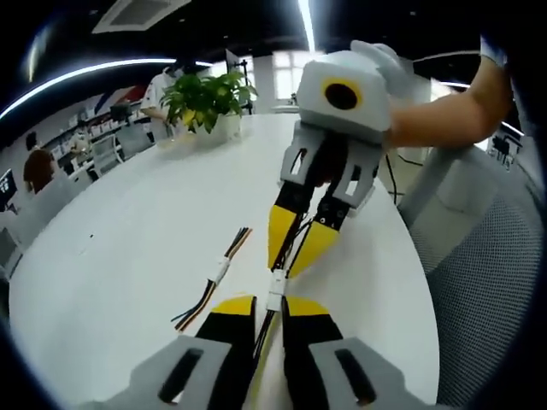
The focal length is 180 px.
Find a potted green plant. Give the pixel, then the depth in inches.
=> (205, 98), 20.4 inches
